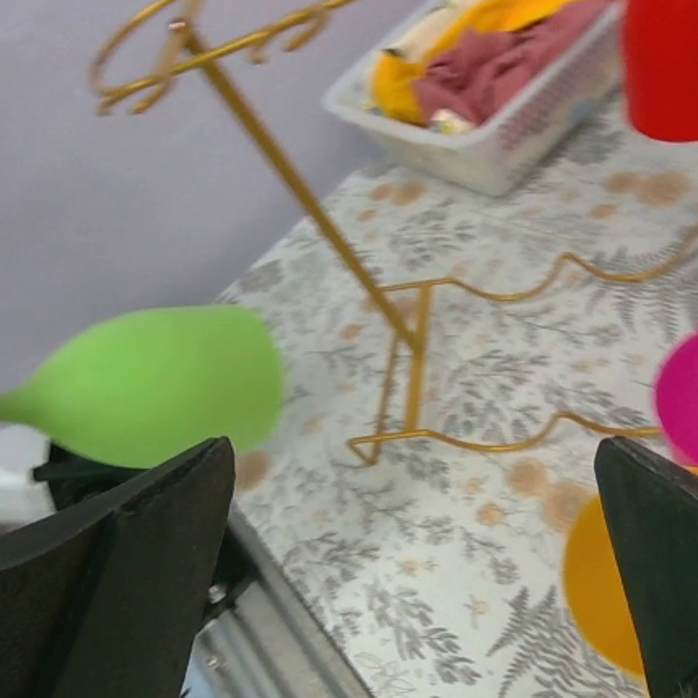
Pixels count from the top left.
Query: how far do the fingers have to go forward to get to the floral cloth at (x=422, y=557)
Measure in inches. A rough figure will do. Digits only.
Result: 4
